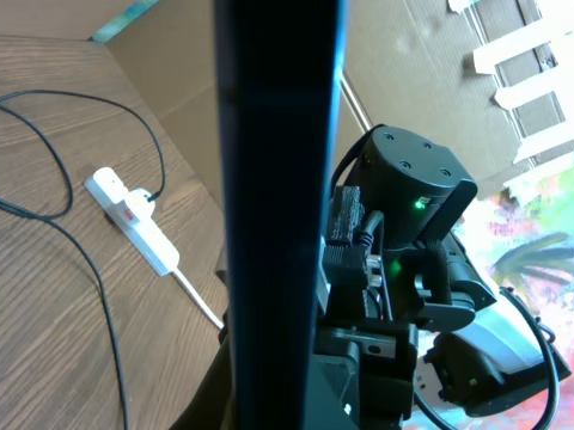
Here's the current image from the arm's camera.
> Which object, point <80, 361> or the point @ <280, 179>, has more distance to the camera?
point <80, 361>
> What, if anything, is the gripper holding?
The gripper does not appear to be holding anything.
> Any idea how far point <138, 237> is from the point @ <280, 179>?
64.1 cm
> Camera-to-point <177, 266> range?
72.2 cm
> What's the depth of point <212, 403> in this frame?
6.1 cm
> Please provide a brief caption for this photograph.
Robotic equipment and cables beside cardboard
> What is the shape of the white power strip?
The white power strip is long, narrow and roughly rectangular.
